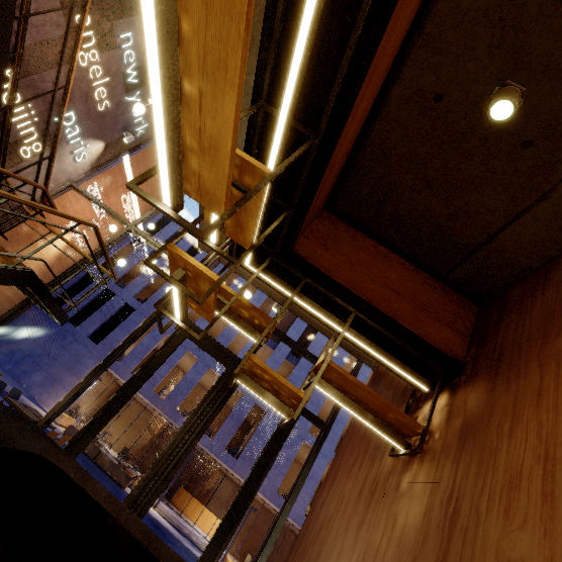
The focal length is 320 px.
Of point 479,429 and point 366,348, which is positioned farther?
point 366,348

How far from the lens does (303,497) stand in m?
20.4

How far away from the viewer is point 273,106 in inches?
88.2

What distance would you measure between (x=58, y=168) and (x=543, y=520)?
9.25 metres

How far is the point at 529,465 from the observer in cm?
191

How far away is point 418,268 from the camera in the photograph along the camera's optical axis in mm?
3731

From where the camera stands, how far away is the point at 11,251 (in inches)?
295

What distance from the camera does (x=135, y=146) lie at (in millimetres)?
8782

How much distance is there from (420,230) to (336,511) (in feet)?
10.7

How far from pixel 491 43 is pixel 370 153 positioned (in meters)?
1.19

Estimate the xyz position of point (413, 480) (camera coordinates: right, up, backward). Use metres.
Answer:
(1.11, -1.66, -2.80)

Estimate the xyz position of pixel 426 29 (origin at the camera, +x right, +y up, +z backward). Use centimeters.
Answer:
(105, 183, -229)

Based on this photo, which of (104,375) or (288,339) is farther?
(104,375)

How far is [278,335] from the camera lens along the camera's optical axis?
22.7ft

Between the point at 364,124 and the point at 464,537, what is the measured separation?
10.2ft

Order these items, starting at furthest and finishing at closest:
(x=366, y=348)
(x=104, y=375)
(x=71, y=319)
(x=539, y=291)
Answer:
(x=71, y=319), (x=104, y=375), (x=366, y=348), (x=539, y=291)

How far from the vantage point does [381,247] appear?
3.78m

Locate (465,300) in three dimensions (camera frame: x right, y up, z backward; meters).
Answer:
(2.05, -0.21, -3.64)

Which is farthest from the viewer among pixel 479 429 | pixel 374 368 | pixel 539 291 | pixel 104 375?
pixel 104 375

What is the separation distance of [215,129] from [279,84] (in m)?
1.12

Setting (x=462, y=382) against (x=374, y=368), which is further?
(x=374, y=368)

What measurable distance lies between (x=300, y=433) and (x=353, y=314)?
2131 cm

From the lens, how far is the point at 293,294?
324cm
